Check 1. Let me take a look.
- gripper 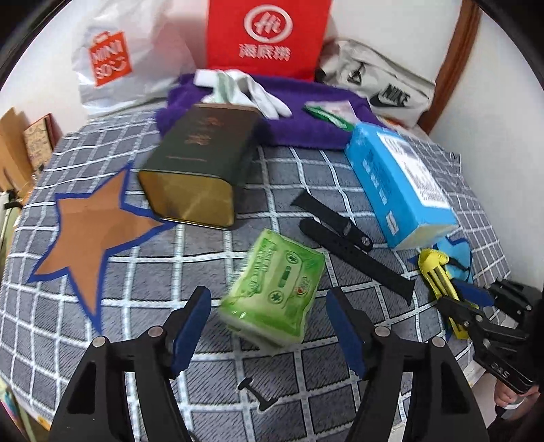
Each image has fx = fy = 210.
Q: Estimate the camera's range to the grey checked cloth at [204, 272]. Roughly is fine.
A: 16 cm
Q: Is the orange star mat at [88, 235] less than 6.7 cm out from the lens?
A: no
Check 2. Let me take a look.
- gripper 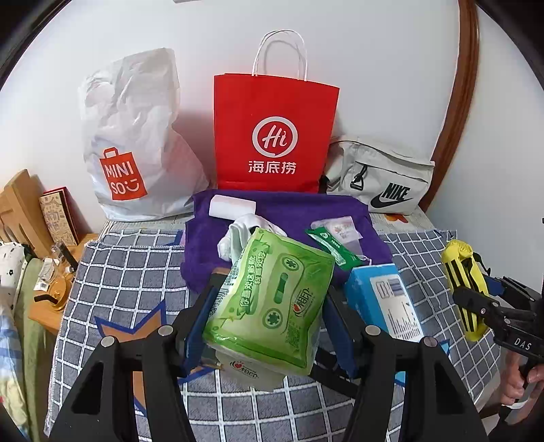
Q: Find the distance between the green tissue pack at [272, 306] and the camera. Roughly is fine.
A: 10 cm
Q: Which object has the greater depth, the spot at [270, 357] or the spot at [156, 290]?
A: the spot at [156, 290]
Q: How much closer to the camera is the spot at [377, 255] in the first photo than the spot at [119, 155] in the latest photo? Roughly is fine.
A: 6 cm
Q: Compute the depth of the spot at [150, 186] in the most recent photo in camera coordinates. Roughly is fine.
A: 31 cm
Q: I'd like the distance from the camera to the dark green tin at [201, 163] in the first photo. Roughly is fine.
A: 13 cm
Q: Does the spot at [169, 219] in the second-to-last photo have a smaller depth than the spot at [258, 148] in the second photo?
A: yes
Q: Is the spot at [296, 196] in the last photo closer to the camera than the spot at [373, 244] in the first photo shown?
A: no
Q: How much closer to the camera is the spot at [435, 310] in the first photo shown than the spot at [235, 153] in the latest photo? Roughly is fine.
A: 22 cm
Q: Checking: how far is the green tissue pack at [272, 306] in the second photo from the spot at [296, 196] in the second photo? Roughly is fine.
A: 37 cm
